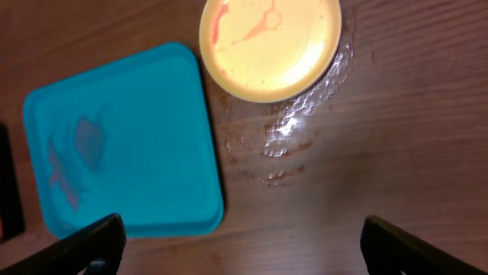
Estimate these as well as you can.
1. How far the fingers are from the light blue plate at (117, 126) (centimetres)? Roughly is fine. Just the number.
42
